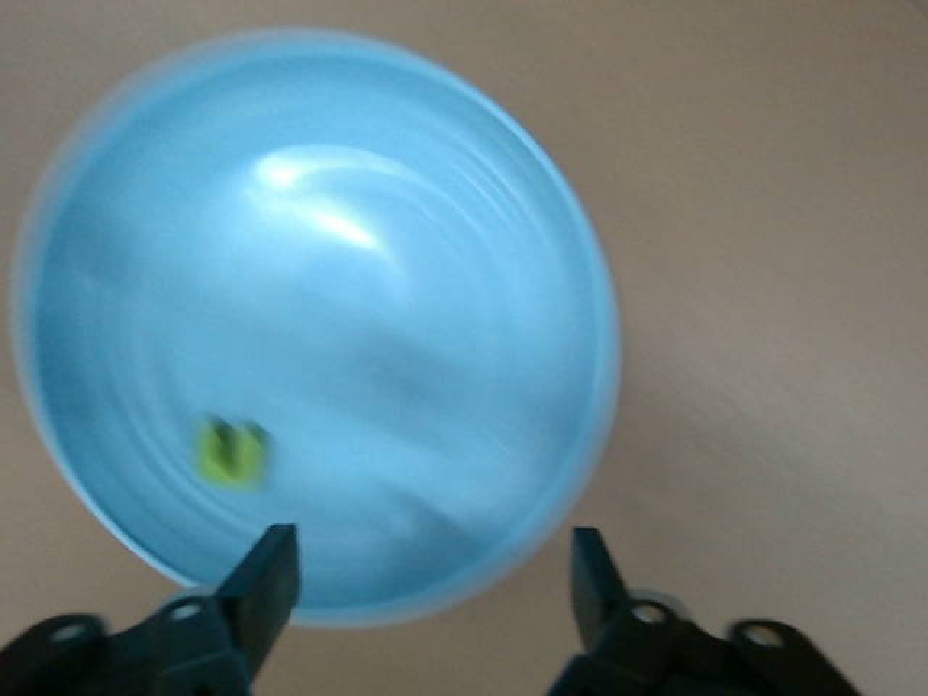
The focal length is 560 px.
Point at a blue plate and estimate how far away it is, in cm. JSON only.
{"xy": [297, 238], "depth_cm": 20.2}
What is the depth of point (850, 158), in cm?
20.8
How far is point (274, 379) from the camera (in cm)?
21.1
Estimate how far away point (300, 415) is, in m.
0.21
